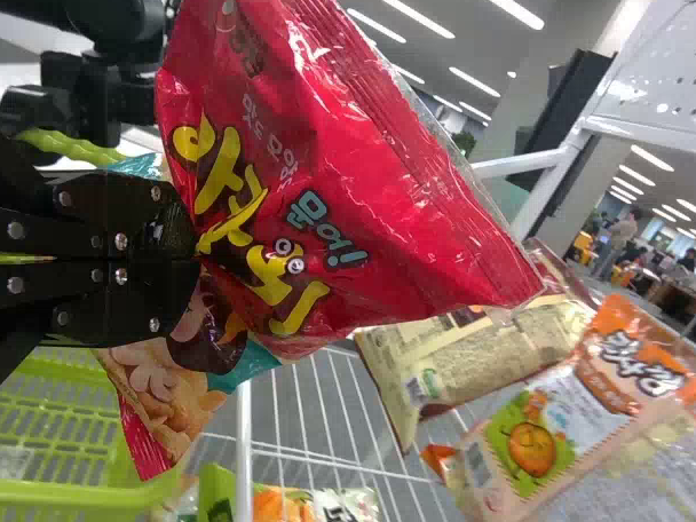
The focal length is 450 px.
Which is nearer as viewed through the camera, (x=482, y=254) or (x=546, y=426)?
(x=482, y=254)

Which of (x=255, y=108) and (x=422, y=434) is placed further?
(x=422, y=434)

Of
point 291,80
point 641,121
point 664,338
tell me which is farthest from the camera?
point 641,121

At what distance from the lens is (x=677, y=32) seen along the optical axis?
0.421 metres

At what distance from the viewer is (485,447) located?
1.197ft

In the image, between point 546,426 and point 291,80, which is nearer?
point 291,80

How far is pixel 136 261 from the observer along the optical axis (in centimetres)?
13.7

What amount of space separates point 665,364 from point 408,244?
0.277m

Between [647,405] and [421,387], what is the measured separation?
0.642ft

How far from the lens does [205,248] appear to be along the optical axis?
0.166 meters

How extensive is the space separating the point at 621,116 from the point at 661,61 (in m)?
0.057

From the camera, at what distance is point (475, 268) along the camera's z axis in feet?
0.477

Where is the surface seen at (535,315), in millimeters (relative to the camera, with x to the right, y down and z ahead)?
(190, 56, 458)

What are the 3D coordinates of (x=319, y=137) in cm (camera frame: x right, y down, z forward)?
(-0.9, -3.8, 13.8)

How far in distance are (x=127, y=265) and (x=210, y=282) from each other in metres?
0.050

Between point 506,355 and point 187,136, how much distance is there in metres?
0.374

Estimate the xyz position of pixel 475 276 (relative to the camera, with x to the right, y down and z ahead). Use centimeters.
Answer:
(4.1, 0.5, 14.5)

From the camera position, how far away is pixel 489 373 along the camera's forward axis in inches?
17.32

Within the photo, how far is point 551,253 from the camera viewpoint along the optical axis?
0.518 metres

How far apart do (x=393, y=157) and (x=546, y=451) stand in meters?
0.285

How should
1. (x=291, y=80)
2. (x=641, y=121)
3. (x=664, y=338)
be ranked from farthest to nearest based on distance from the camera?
(x=641, y=121) > (x=664, y=338) > (x=291, y=80)

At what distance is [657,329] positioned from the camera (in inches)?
13.23

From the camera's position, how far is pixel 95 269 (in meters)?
0.120
